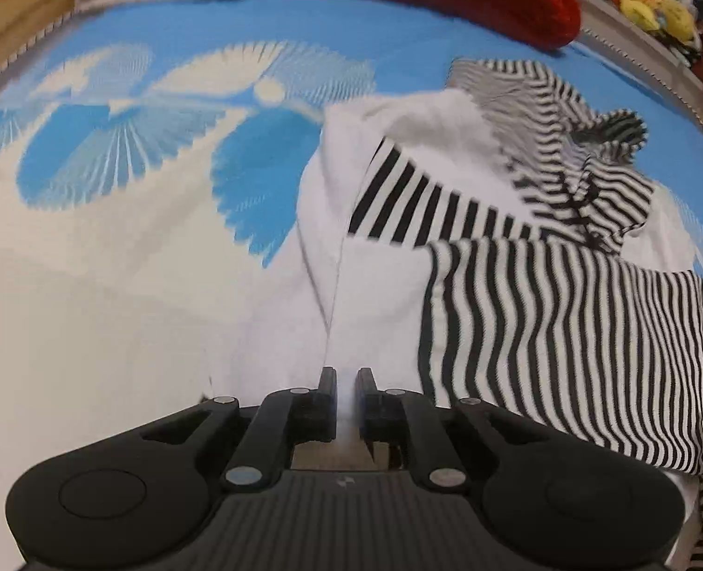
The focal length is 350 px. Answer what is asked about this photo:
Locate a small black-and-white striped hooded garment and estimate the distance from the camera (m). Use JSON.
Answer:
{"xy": [566, 316], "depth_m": 0.217}

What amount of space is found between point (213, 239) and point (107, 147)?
18.0 cm

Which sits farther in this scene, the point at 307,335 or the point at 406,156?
the point at 406,156

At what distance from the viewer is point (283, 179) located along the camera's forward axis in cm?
25.1

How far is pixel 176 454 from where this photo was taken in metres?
0.061

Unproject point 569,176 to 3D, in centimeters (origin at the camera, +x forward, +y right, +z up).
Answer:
(28.3, 21.8, 11.0)

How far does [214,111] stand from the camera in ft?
0.930

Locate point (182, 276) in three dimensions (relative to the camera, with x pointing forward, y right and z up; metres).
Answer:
(0.208, -0.111, 0.006)

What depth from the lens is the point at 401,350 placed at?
7.54 inches

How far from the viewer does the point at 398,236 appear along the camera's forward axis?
8.78 inches

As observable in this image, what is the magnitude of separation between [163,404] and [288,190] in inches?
6.70

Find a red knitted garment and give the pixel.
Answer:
(474, 3)

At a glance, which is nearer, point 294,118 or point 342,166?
point 342,166

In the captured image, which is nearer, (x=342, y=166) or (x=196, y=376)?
(x=196, y=376)

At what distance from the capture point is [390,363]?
7.29 inches

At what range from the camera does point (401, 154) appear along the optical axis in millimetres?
244

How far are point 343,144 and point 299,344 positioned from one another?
14.5cm

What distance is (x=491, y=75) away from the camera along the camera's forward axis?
13.68 inches

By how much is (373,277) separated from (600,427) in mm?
194
